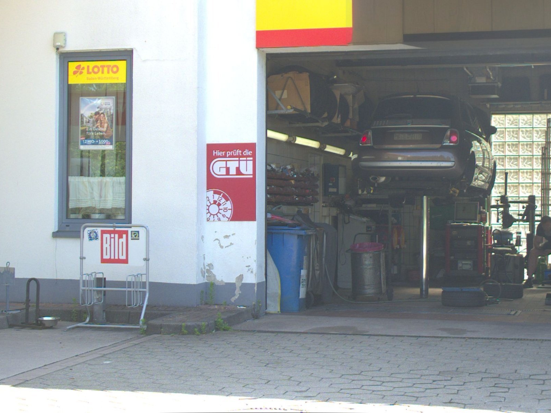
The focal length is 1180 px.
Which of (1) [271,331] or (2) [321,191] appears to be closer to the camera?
(1) [271,331]

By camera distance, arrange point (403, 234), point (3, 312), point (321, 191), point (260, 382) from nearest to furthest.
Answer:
point (260, 382) → point (3, 312) → point (321, 191) → point (403, 234)

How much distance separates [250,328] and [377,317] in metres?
1.84

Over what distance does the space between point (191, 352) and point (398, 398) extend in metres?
2.72

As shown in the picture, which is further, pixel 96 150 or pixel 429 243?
pixel 429 243

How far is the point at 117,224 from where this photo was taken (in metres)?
13.8

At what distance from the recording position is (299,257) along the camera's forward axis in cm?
1431

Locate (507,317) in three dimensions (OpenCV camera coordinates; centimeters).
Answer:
(277, 132, 1417)

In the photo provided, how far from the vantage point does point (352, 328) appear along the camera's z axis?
12.7 metres

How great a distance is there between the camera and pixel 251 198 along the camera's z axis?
13.7 metres

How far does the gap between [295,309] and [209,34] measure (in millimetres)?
3448

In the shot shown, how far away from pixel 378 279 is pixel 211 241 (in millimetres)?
3255

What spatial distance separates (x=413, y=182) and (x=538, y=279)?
4.19 metres

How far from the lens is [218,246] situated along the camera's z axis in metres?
13.8

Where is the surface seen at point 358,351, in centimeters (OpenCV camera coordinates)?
(76, 132, 1081)

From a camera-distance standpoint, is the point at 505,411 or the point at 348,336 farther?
the point at 348,336

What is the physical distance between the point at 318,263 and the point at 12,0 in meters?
4.93

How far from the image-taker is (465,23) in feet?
42.6

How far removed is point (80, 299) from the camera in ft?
45.6

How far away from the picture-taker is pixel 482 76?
20004 millimetres

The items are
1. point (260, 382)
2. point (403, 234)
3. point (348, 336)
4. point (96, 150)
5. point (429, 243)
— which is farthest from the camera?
point (429, 243)

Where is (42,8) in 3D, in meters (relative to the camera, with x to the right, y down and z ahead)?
(-2.79, -2.35, 14.05)

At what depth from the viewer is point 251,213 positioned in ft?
44.8
